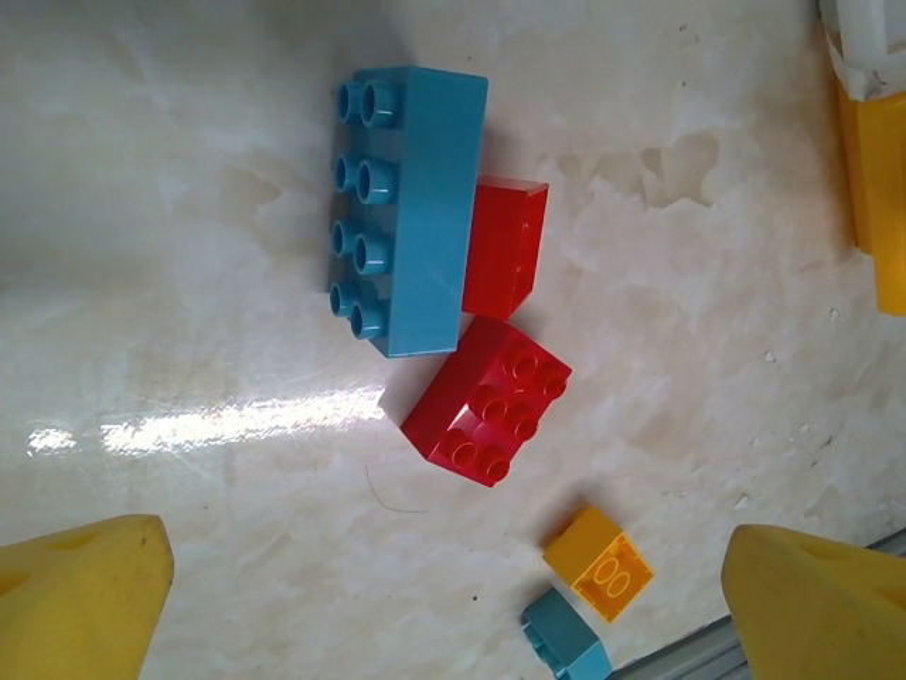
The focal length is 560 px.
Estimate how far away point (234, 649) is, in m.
0.183
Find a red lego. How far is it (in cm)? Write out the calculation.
Location: (489, 395)
Edge pixels: (442, 466), (530, 339)
Apparent size = √((530 − 442)² + (466 − 339)²) = 155 px
Physical size ≈ 4.7 cm
Depth = focal length × physical size / apparent size = 560 × 4.7 / 155 = 17.0 cm
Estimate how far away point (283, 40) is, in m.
0.125
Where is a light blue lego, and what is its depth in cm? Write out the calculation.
Location: (406, 173)
Edge pixels: (381, 351), (415, 67)
Apparent size = √((415 − 381)² + (351 − 67)²) = 286 px
Physical size ≈ 6.2 cm
Depth = focal length × physical size / apparent size = 560 × 6.2 / 286 = 12.1 cm
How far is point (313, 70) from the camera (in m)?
0.130
